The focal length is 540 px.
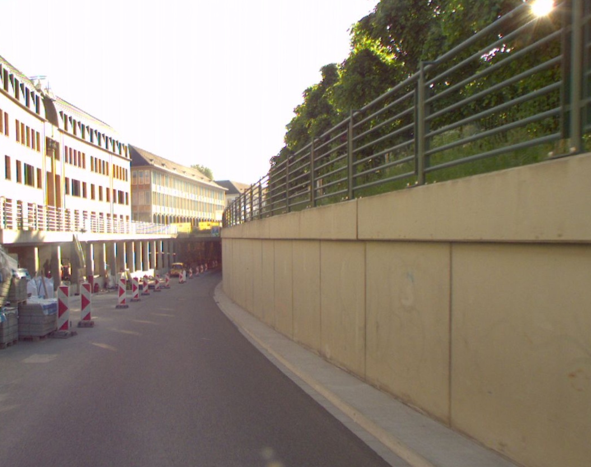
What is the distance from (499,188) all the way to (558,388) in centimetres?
138

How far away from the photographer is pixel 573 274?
12.7 feet

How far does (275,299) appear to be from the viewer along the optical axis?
41.9ft

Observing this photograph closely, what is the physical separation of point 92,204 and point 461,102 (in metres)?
70.8

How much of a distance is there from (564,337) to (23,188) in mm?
51670

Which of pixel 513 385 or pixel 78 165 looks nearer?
pixel 513 385

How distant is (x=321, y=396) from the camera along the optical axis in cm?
669

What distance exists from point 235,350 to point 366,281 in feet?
13.6

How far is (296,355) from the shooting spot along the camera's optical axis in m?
9.16

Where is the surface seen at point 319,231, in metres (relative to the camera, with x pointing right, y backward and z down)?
(0.25, -8.71, -0.01)

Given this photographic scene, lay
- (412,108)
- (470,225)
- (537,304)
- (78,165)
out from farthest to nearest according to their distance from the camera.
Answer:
(78,165)
(412,108)
(470,225)
(537,304)

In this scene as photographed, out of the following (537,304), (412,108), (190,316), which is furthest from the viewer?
(190,316)

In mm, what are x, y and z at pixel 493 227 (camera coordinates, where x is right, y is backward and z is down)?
(1317, -4444, -22)

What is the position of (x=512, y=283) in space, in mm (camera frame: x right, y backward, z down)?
(1435, -4392, 364)

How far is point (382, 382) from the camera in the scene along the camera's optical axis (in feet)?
21.7

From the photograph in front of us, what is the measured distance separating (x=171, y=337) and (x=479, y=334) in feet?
27.5

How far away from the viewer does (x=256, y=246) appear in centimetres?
1595

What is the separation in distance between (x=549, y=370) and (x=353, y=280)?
3646mm

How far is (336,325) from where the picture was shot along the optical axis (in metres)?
8.22

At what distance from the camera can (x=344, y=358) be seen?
7.93 metres

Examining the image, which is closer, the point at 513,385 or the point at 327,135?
the point at 513,385

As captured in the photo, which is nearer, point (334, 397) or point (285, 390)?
point (334, 397)

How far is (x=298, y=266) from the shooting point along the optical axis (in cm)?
1053
